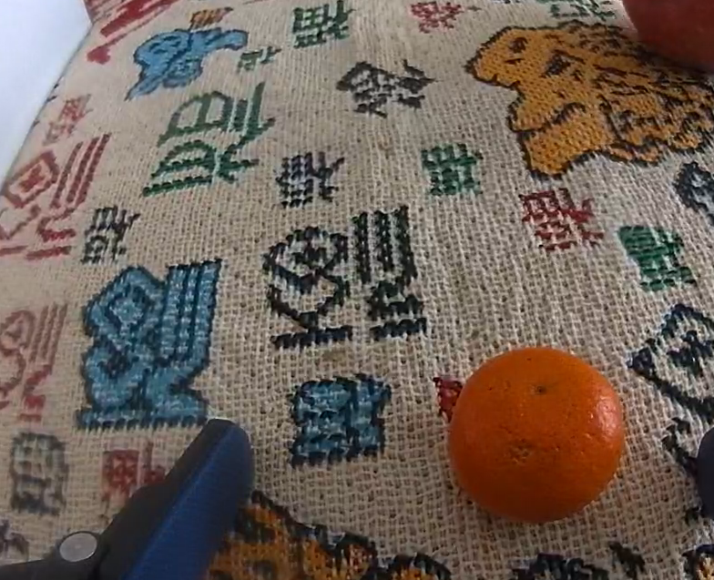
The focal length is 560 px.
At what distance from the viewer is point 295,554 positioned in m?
0.107

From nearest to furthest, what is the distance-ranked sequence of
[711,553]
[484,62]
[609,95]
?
[711,553] → [609,95] → [484,62]

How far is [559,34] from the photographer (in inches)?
7.94

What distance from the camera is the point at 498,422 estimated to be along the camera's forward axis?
9.3 centimetres

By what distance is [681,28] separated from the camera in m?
0.156

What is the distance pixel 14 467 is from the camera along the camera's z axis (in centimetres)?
12.9

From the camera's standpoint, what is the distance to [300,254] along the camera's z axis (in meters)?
0.153

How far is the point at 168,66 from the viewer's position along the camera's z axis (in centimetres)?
23.1

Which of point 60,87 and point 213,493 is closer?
point 213,493

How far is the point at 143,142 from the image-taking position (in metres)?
0.199

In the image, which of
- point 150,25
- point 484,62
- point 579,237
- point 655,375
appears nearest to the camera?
point 655,375

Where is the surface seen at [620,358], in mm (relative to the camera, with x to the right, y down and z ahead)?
(60, 16, 118)

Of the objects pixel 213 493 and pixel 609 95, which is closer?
pixel 213 493

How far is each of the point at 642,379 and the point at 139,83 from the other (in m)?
0.228

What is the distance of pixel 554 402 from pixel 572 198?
0.078 m

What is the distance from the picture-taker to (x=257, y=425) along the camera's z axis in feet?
0.413

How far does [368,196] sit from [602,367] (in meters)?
0.080

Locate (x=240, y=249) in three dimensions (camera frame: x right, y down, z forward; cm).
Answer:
(-3.3, -1.1, 15.8)

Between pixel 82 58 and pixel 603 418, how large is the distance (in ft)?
0.968

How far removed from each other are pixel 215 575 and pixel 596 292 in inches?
4.37

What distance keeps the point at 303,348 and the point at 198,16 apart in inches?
8.15

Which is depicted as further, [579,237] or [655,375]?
[579,237]

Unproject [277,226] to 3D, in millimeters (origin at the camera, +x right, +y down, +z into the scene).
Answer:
(-23, -18, 161)
